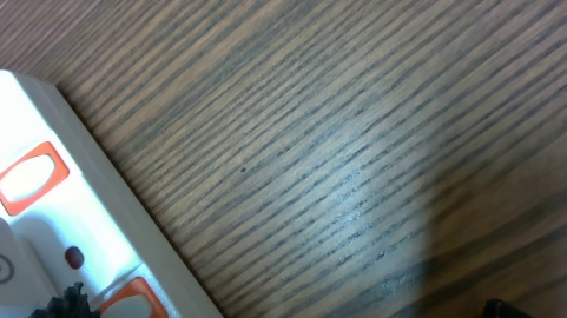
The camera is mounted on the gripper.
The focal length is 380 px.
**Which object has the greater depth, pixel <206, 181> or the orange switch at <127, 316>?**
Pixel <206, 181>.

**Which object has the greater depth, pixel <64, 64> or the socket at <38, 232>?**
Pixel <64, 64>.

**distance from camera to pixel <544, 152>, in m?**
0.095 m.

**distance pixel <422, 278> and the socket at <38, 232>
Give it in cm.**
11.2 cm.

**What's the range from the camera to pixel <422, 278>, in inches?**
4.0 in.

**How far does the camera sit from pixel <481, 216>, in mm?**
99 mm.

